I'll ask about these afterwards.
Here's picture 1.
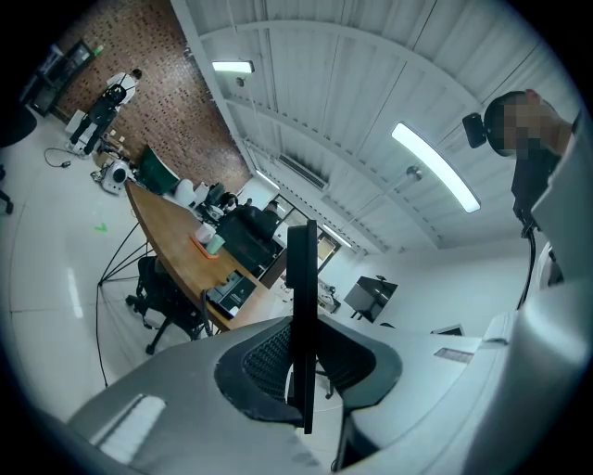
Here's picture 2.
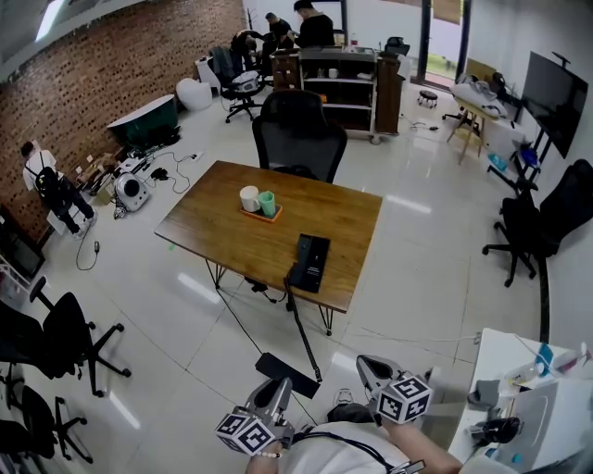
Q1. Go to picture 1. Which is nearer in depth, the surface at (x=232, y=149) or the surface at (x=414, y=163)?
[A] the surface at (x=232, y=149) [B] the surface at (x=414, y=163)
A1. [B]

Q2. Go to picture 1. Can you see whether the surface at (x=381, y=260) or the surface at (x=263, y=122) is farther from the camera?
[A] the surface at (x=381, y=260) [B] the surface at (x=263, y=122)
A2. [A]

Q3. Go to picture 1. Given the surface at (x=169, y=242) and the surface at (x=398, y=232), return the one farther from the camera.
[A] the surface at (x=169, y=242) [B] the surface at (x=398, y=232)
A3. [B]

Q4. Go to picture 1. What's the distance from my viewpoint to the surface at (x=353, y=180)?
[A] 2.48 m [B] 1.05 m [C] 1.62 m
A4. [A]

